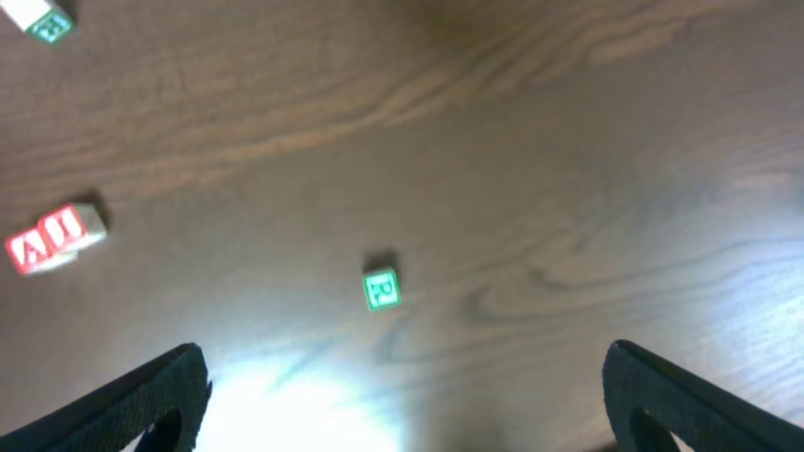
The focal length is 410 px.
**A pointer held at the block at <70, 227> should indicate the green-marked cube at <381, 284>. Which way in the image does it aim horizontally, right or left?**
right

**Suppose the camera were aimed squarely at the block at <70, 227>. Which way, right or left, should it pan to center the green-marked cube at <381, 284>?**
right

